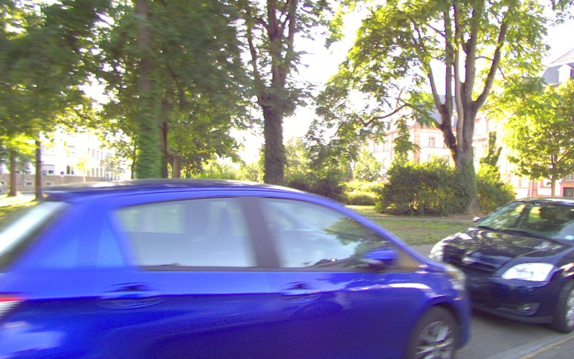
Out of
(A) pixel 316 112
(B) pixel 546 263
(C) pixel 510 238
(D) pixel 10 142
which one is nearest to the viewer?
(B) pixel 546 263

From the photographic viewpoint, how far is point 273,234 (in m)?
2.42

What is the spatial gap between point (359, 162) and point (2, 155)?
66.6 meters

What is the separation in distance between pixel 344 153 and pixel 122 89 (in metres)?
13.9

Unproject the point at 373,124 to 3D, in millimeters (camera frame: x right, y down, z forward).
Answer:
(4771, -2897, 21518)

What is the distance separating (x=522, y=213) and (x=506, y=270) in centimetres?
224

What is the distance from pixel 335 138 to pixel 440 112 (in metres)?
5.86

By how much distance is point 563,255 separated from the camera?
4.28 meters

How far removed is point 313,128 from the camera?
21.1 meters

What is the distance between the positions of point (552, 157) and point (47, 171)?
73335mm

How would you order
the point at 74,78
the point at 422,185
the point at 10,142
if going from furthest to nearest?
the point at 422,185
the point at 10,142
the point at 74,78

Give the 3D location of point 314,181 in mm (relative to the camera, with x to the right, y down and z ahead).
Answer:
(1646, 131, 23165)

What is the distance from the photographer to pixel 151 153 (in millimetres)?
7871

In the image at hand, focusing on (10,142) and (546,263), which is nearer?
(546,263)

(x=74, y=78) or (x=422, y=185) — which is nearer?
(x=74, y=78)

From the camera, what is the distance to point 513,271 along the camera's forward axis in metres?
4.25

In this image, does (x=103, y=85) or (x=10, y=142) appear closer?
(x=103, y=85)

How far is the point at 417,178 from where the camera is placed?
62.7ft

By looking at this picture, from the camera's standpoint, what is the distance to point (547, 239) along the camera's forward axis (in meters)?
4.56

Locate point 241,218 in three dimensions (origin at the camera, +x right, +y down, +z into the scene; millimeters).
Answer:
(-267, 227, 2369)

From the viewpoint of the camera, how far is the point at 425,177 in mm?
18695

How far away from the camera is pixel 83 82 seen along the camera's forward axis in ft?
29.9

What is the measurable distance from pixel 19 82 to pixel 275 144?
10461 mm
